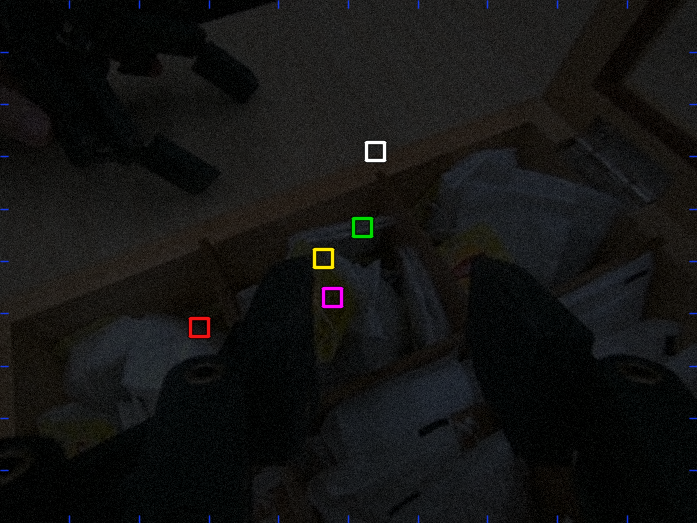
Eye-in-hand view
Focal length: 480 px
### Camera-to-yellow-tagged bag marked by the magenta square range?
Approximately 13.6 centimetres.

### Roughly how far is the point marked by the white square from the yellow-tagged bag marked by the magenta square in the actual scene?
Approximately 17.6 centimetres.

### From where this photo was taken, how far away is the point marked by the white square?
Approximately 29.2 centimetres.

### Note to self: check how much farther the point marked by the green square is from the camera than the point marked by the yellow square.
Approximately 3.4 centimetres.

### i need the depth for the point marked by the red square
Approximately 17.6 centimetres.

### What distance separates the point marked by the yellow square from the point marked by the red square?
Approximately 6.3 centimetres.

